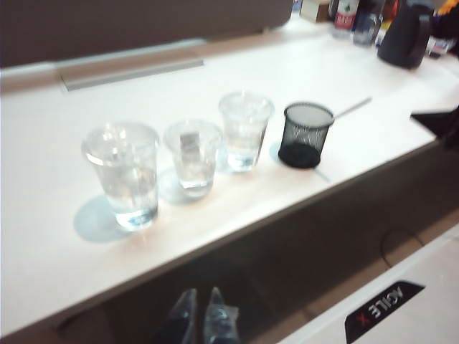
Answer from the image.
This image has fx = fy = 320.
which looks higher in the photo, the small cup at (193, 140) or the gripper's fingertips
The small cup at (193, 140).
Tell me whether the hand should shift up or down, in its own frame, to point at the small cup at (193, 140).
Down.
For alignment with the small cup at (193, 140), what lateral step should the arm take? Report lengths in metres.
Left by 0.059 m.
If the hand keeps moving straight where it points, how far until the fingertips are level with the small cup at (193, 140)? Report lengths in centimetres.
39.9 cm.
